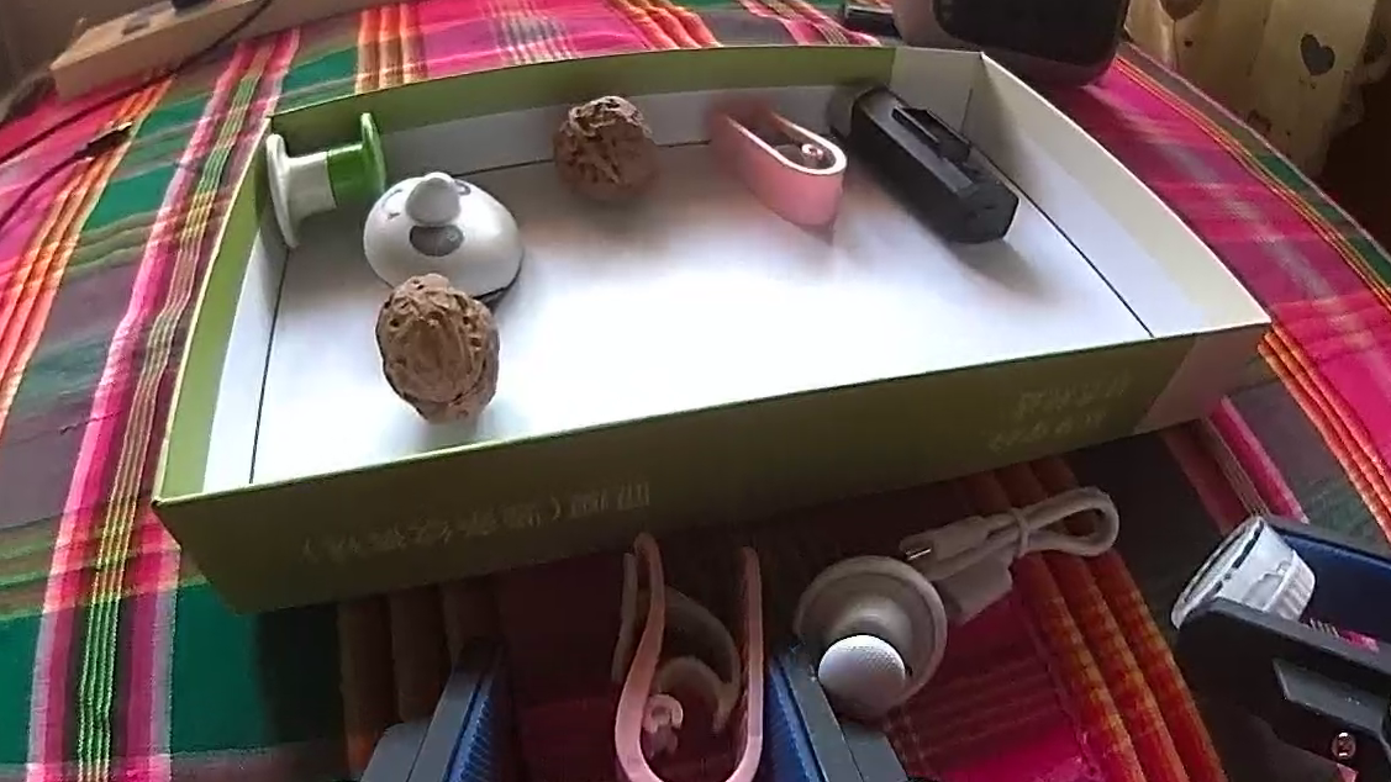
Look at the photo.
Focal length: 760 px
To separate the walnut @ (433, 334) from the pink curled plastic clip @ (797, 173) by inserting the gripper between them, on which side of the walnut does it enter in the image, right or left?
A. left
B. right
B. right
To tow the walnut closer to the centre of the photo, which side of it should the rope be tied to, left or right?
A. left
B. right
B. right
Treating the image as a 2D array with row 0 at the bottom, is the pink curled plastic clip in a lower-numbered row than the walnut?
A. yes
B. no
B. no
